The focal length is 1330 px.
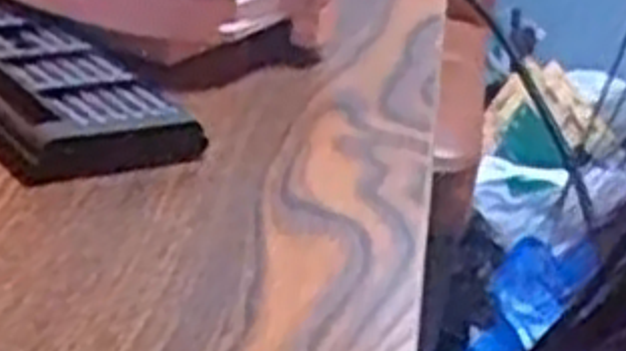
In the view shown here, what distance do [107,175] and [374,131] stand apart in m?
0.111

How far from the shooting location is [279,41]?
0.560m

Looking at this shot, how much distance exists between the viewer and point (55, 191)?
0.428m

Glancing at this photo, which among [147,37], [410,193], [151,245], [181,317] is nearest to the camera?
[181,317]

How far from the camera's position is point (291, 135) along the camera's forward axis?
0.498 meters

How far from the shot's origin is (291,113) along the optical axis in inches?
20.39

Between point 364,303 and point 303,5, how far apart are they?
0.675 feet

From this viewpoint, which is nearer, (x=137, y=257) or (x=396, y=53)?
(x=137, y=257)

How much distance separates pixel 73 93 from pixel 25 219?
73 millimetres

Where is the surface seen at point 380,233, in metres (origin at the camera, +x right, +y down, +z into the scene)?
(0.021, 0.019, 0.429)

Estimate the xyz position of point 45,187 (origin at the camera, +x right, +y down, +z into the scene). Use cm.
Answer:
(-8.7, 0.4, 42.9)

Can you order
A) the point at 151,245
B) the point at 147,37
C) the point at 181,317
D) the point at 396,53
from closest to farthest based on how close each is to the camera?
1. the point at 181,317
2. the point at 151,245
3. the point at 147,37
4. the point at 396,53

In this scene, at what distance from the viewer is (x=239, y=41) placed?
1.781ft

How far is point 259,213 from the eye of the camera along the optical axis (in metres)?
0.434

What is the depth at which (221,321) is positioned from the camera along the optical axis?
0.367 metres

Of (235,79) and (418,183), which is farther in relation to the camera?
(235,79)

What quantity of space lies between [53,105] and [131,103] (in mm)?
28

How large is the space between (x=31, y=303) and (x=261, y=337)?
64mm

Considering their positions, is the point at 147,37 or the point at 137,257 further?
the point at 147,37

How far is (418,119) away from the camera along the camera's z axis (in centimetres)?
53.1

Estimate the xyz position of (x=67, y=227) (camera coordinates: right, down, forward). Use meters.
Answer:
(-0.076, 0.016, 0.409)

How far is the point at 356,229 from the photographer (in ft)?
1.404

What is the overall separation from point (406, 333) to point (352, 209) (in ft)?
0.258
